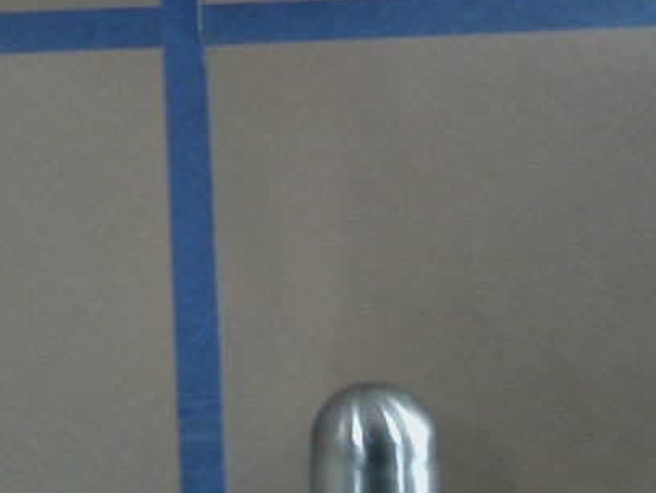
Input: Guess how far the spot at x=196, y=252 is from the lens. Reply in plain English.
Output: Its depth is about 16.8 cm.
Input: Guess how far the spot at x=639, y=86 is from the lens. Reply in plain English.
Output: Its depth is about 17.1 cm.
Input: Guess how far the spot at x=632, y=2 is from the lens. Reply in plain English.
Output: Its depth is about 17.2 cm.
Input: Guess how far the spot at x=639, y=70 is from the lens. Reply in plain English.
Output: Its depth is about 17.1 cm.
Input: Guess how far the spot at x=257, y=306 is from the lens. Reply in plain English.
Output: Its depth is about 16.7 cm.
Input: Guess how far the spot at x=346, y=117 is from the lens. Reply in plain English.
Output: Its depth is about 17.0 cm.
